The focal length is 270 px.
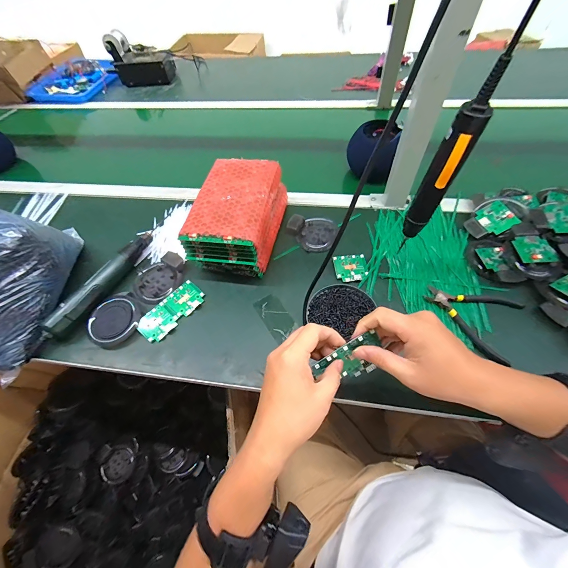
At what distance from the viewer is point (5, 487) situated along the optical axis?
643mm

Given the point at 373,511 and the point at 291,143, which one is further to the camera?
the point at 291,143

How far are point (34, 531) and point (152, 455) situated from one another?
264 mm

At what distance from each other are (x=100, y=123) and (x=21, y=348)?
3.384 ft

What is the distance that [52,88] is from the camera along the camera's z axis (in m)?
1.04

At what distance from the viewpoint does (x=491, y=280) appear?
0.47 meters

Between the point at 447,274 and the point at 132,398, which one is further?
the point at 132,398

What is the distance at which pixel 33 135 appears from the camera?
39.86 inches

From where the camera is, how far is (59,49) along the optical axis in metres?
1.08

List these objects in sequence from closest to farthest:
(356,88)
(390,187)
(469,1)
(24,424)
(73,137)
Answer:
(469,1), (390,187), (24,424), (356,88), (73,137)

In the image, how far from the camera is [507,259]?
47.4 cm

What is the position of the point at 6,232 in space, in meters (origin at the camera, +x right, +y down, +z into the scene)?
(-0.423, -0.078, 0.418)

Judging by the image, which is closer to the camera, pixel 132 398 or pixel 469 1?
pixel 469 1

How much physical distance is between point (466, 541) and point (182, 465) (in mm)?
756

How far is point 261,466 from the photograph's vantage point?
9.77 inches

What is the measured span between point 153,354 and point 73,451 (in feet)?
1.75

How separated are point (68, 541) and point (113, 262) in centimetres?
69.3

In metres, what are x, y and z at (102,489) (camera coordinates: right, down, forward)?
(-0.472, 0.534, 0.712)

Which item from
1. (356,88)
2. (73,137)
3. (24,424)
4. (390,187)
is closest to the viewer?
(390,187)

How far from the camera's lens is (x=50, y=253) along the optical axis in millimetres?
472

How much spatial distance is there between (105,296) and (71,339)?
3.38 inches

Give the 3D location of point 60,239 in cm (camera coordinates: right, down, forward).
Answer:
(-42.0, -8.4, 51.5)

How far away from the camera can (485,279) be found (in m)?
0.47
